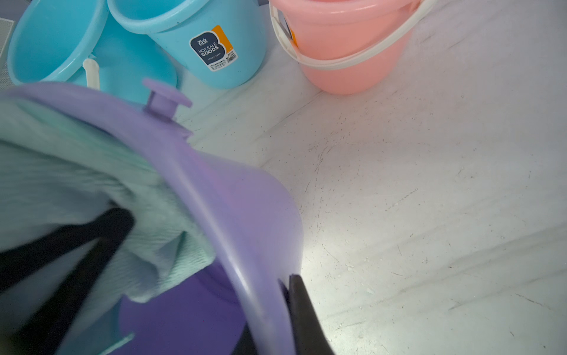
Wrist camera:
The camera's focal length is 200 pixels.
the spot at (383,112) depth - 32.7 cm.
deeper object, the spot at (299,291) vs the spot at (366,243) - The spot at (366,243).
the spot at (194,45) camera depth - 30.5 cm.
